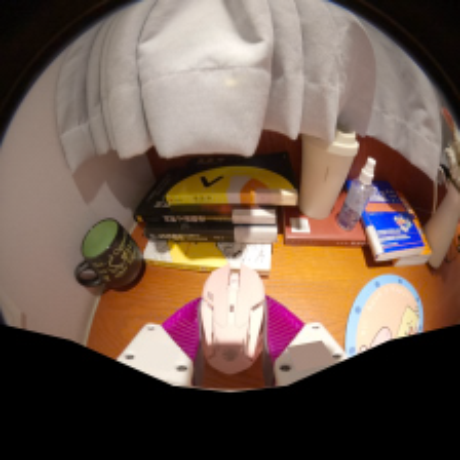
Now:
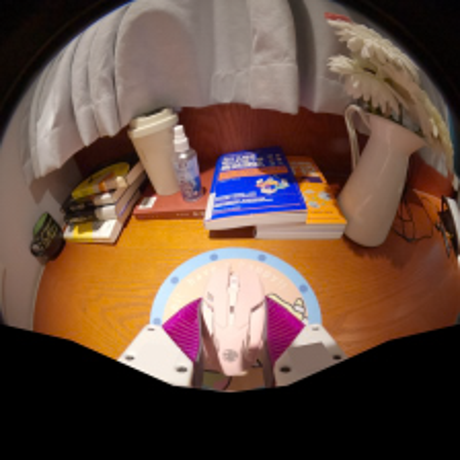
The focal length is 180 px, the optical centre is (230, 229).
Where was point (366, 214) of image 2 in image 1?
[440, 247]
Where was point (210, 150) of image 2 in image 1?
hidden
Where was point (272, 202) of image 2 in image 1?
[410, 239]
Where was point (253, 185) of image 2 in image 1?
[394, 222]
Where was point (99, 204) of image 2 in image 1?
[244, 222]
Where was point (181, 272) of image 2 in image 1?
[361, 300]
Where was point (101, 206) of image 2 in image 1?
[249, 225]
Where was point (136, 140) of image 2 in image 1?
[329, 156]
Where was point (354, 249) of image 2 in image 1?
[430, 270]
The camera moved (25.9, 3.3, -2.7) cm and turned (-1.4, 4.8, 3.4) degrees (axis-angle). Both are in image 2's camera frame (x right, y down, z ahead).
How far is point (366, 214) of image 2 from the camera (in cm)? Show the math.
Match in image 1: (440, 247)
Lens distortion: too large to triangulate
Depth ≈ 21.7 cm
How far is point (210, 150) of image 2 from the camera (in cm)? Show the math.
Match in image 1: hidden, so can't triangulate
Depth ≈ 38.4 cm
